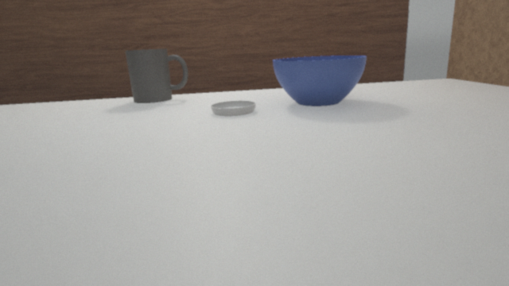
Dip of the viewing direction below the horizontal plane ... 16 deg
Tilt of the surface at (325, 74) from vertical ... 16 deg
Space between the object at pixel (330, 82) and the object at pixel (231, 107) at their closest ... 0.055 metres
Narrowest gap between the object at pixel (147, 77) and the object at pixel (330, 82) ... 0.200 metres
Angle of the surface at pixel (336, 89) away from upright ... 34 deg
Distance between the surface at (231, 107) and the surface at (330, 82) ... 0.165 metres
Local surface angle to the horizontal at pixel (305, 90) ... 57 deg
